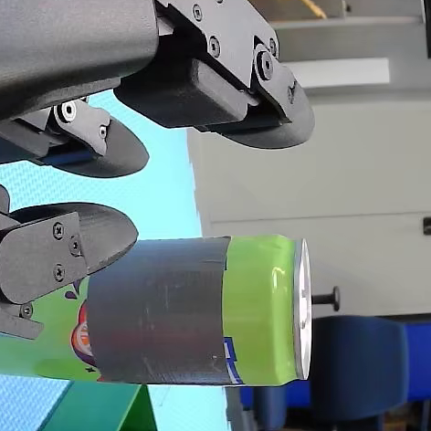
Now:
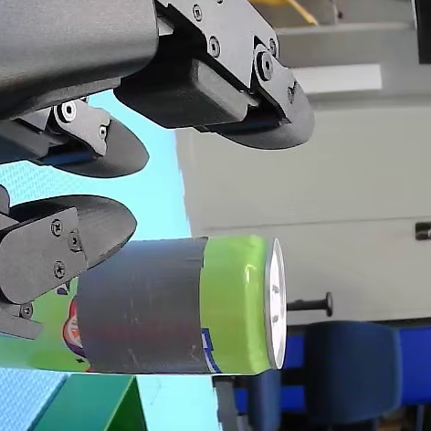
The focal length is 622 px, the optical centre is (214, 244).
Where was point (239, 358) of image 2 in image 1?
[265, 369]
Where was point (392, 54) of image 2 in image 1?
[399, 48]
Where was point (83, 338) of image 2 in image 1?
[93, 346]
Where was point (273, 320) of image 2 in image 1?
[301, 327]
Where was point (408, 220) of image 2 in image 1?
[416, 215]
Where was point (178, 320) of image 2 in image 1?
[198, 328]
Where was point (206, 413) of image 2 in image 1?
[215, 412]
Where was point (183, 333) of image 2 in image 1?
[203, 342]
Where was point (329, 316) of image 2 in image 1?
[336, 310]
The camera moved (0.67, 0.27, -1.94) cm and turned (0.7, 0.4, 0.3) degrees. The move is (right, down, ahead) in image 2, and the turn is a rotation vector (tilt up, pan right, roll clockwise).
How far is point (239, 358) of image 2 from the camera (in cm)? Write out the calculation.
Same point in image 1: (265, 369)
Lens distortion: small
With the camera's turn undone = (265, 369) rotated by (-0.7, -0.4, -0.3) degrees = (261, 377)
Disparity in x = 261 - 239 = 22 px
Pixels from centre = 261 - 214 = 47 px
Depth = (focal length * move right - pixels from centre * move ahead) / disparity = (622 * 0.67 - 47 * (-1.94)) / 22 = (416.74 - (-91.18)) / 22 = 507.92 / 22 = 23.1 cm
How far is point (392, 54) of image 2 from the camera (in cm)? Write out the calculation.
Same point in image 1: (399, 48)
Lens distortion: too large to triangulate
Depth: about 264.0 cm
